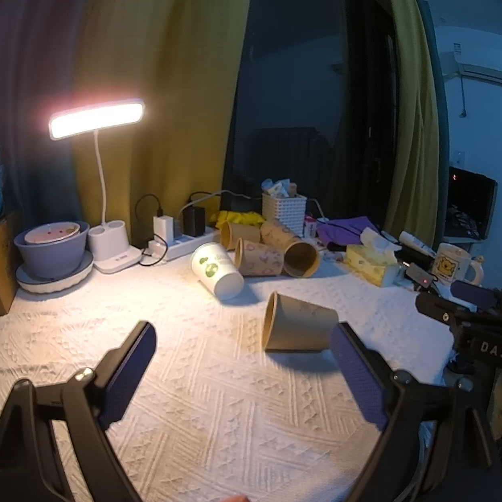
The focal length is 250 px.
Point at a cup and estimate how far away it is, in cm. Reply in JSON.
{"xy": [212, 265], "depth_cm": 38.1}
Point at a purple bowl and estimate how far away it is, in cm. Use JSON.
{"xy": [54, 260], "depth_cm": 33.5}
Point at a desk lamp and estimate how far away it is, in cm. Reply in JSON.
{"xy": [114, 255], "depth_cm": 47.1}
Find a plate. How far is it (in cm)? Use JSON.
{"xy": [31, 283], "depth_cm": 31.1}
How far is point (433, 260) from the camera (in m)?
0.49
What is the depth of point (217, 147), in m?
0.54
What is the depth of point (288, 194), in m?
0.65
